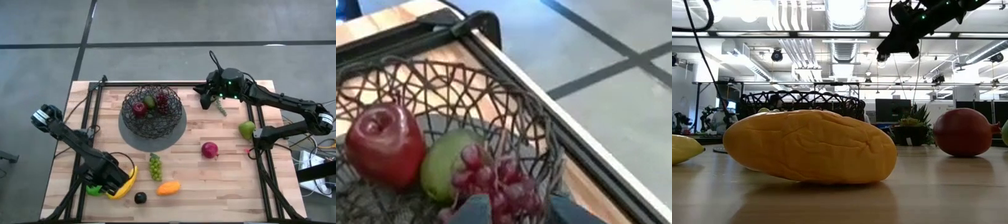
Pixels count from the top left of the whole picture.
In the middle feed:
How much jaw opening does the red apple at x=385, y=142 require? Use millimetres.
Approx. 77 millimetres.
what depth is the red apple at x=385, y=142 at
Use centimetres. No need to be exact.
Approx. 40 centimetres.
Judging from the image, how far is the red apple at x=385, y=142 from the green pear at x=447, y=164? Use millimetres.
Approx. 63 millimetres.
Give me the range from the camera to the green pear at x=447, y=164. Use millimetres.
Approx. 395 millimetres.
